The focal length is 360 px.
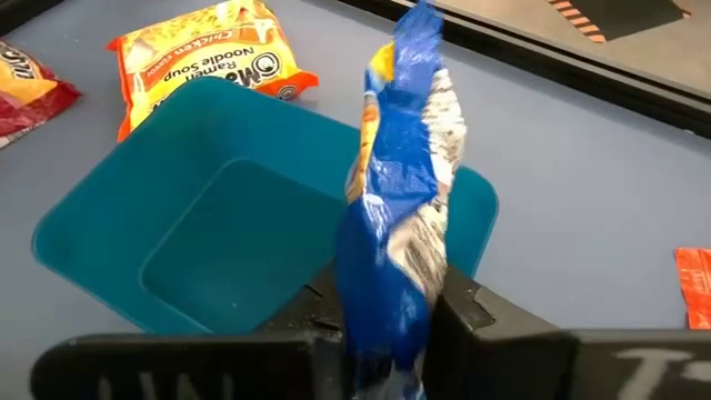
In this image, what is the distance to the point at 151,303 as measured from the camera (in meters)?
0.21

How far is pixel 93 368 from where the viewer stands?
0.03 metres

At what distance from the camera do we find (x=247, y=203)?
24.0cm

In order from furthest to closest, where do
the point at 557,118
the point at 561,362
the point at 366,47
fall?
the point at 366,47 > the point at 557,118 > the point at 561,362

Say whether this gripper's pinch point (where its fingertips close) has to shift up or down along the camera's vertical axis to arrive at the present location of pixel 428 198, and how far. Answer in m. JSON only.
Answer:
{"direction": "up", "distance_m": 0.018}

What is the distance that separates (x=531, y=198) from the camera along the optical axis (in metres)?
0.23

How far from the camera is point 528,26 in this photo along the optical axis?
162.7cm

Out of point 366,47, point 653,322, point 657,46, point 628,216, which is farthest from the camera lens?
point 657,46

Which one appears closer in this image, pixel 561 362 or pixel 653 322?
pixel 561 362

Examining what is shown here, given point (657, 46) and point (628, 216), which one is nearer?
point (628, 216)

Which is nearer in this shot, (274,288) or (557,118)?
(274,288)

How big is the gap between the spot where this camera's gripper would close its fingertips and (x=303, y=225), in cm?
12.9

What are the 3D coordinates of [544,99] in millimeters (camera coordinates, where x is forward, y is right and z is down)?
(274, 146, -74)

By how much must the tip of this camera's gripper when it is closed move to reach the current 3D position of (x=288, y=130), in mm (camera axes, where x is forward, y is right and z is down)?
(110, -50, -59)

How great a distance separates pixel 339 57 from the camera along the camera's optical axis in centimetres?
31.0

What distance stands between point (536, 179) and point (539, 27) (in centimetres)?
173.4

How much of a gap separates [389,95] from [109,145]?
0.891 feet

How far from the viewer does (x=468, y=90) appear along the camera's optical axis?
0.926 ft

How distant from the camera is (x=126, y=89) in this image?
0.865 ft

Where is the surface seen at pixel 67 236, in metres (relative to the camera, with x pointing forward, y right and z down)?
(0.170, -0.136, 0.019)

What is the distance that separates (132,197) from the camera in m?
0.20

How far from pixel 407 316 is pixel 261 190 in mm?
194

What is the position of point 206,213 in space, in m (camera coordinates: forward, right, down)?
(0.237, -0.097, 0.011)

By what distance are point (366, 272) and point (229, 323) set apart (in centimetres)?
16.5

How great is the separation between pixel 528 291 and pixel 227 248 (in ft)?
0.59

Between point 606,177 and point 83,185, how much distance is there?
305mm

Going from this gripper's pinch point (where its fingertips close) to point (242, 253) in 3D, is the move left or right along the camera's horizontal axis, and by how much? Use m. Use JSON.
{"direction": "left", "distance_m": 0.079}
